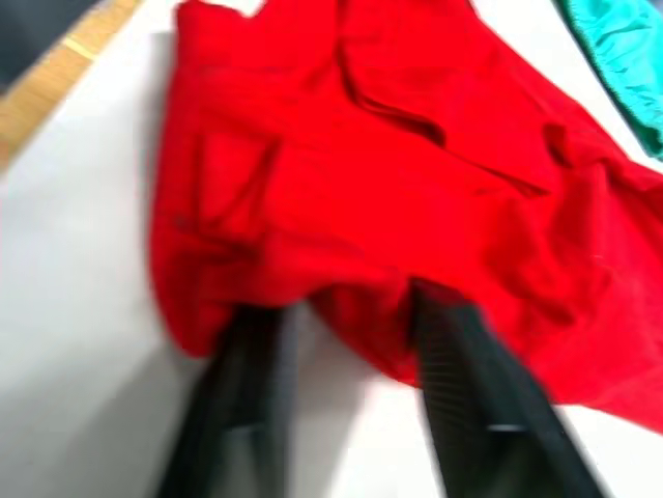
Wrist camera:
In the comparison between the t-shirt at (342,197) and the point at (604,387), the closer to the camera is the t-shirt at (342,197).
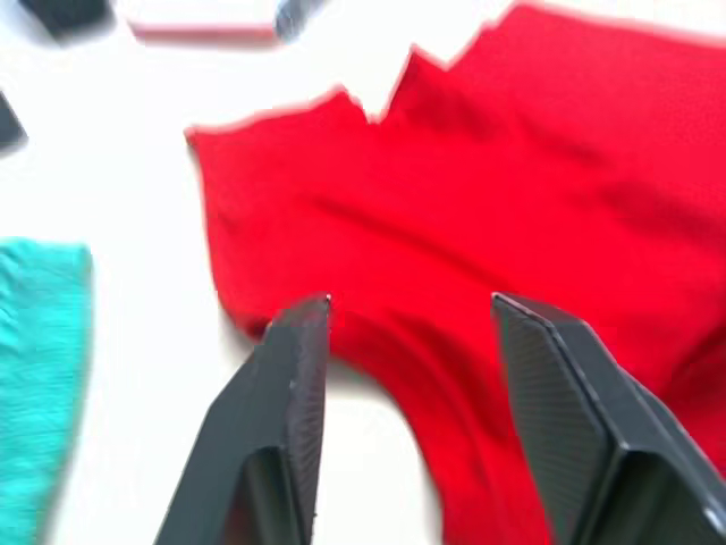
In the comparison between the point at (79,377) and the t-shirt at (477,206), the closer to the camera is the point at (79,377).
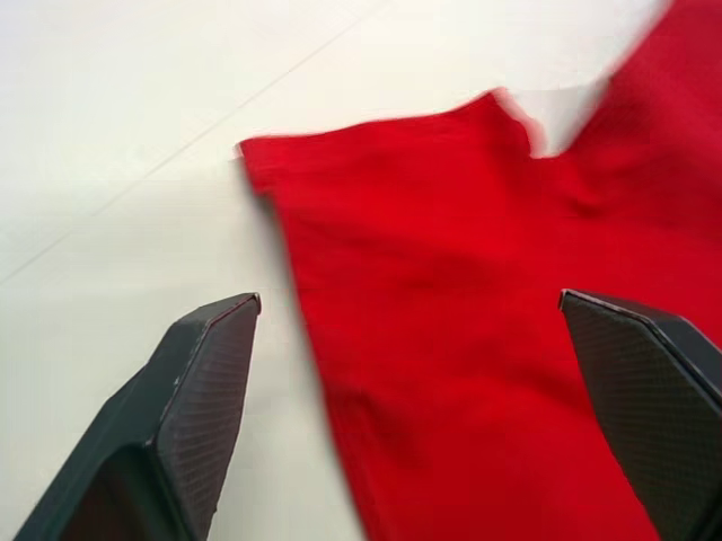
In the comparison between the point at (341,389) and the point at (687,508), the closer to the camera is the point at (687,508).
